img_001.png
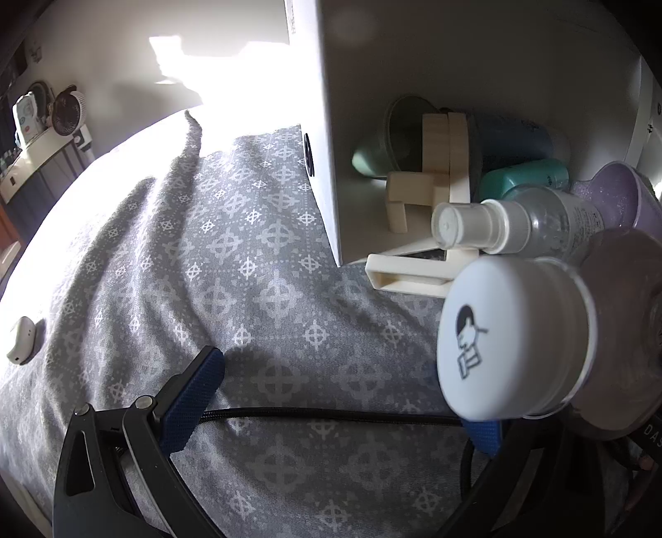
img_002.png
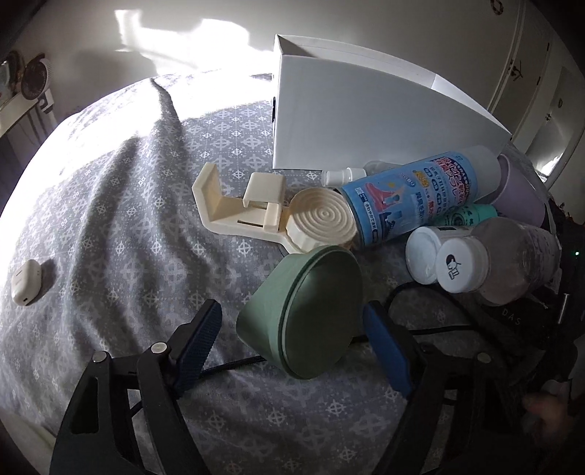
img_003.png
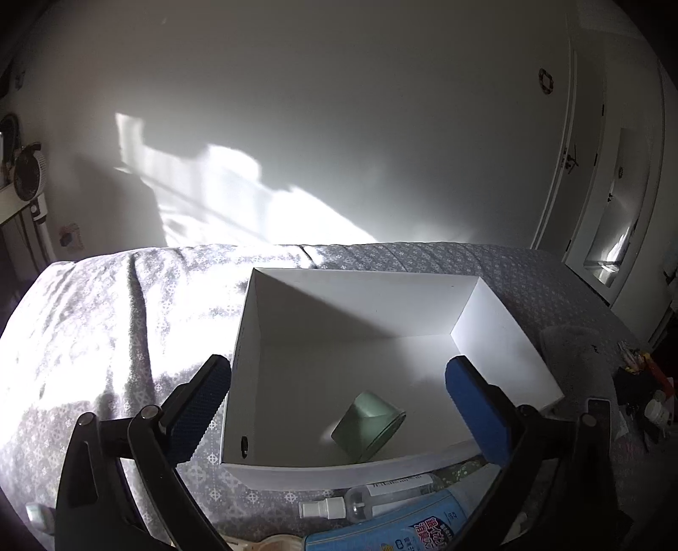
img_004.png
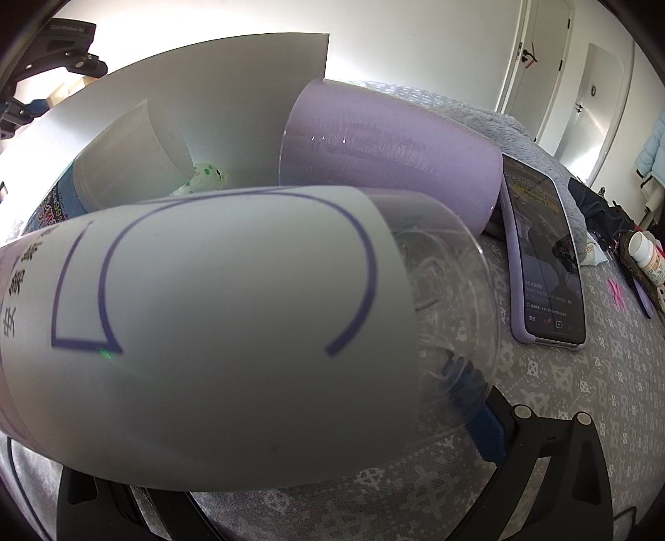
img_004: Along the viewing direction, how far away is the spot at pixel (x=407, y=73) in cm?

The depth of the spot at pixel (x=407, y=73) is 103.0 centimeters.

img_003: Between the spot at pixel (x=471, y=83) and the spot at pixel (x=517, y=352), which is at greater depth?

For the spot at pixel (x=471, y=83) versus the spot at pixel (x=517, y=352), the deeper object is the spot at pixel (x=471, y=83).

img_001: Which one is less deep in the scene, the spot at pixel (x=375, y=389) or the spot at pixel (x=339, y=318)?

Between the spot at pixel (x=375, y=389) and the spot at pixel (x=339, y=318), the lens is nearest to the spot at pixel (x=375, y=389).

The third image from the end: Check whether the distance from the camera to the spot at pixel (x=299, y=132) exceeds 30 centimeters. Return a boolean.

false

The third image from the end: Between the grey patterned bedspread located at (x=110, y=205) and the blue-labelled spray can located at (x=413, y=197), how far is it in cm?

The estimated distance from the grey patterned bedspread located at (x=110, y=205) to the blue-labelled spray can located at (x=413, y=197) is 27.9 centimeters.

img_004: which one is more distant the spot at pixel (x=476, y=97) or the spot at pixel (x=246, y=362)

When the spot at pixel (x=476, y=97) and the spot at pixel (x=246, y=362) are compared by camera distance, the farther is the spot at pixel (x=476, y=97).

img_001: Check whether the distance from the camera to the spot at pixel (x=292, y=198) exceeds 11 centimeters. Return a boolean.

true

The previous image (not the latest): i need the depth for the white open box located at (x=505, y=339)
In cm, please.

Along the camera's viewing axis, the white open box located at (x=505, y=339) is 26.3 centimeters out.

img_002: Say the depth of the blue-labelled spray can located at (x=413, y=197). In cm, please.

The z-distance from the camera to the blue-labelled spray can located at (x=413, y=197) is 15.0 centimeters.

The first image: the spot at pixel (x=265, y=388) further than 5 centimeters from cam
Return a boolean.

true

